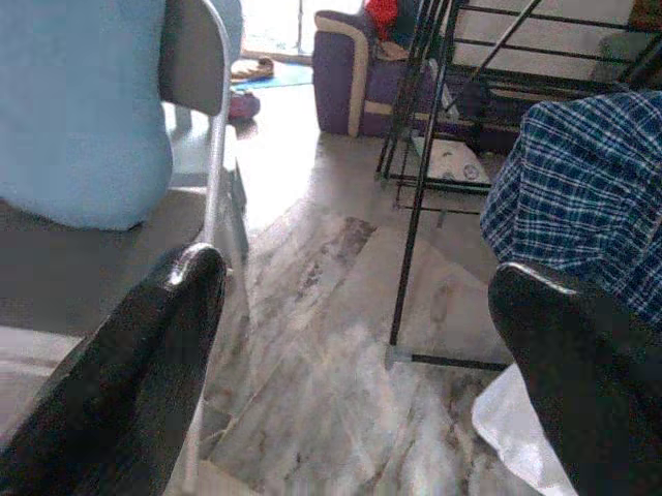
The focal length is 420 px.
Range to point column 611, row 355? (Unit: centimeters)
6.4 centimeters
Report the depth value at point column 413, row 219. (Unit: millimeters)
854 millimeters
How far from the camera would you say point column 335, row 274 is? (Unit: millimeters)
1176 millimeters
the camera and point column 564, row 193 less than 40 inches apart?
yep
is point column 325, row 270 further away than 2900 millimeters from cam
nope
